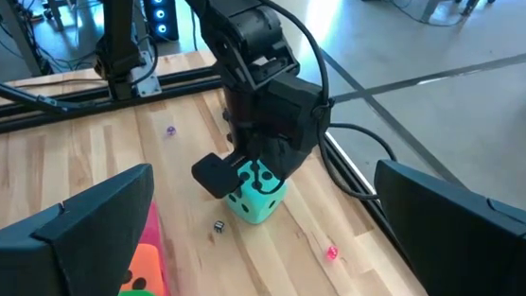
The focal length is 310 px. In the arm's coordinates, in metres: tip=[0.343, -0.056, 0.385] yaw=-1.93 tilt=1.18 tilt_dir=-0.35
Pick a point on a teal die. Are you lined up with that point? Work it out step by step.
Teal die: pixel (254, 205)
Where the gripper would land if lowered vertically: below the image
Error right in the image ≈ 0.005 m
Error up in the image ≈ 0.200 m
Image right, in the arm's axes = (cos(yaw), sin(yaw)) = (cos(-1.93), sin(-1.93)) = (-0.352, -0.936)
Image up, in the arm's axes = (-sin(yaw), cos(yaw)) = (0.936, -0.352)
Move = error right × image right + error up × image up = 0.005 × (-0.352, -0.936) + 0.200 × (0.936, -0.352) = (0.185, -0.075) m
Target = tip + move = (0.343, -0.056) + (0.185, -0.075) = (0.528, -0.131) m
Length of the move = √(0.185² + (-0.075)²) = 0.200 m
Lined up (within 0.02 m)? 0.200 ≥ 0.02, so no
